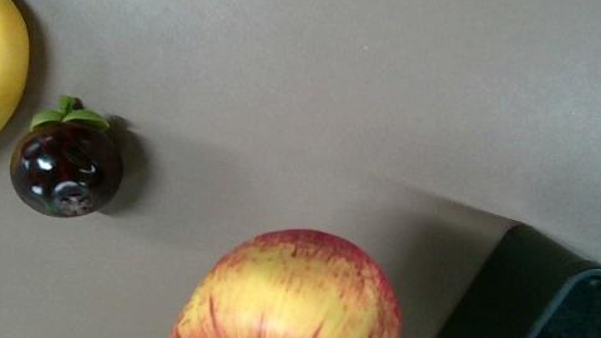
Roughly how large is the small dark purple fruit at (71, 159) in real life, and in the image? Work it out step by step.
Physical size ≈ 6.5 cm
Endpoints: (38, 210), (100, 117)
Size in pixels = √((100 - 38)² + (210 - 117)²) = 112 px
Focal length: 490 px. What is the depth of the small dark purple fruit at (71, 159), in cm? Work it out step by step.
Distance = focal length × physical size / size in pixels = 490 × 6.5 / 112 = 28.4 cm
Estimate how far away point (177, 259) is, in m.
0.332
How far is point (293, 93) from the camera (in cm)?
29.9
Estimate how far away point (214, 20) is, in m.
0.292
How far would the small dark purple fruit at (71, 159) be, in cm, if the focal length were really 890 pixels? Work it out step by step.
Distance = focal length × physical size / size in pixels = 890 × 6.5 / 112 = 51.7 cm
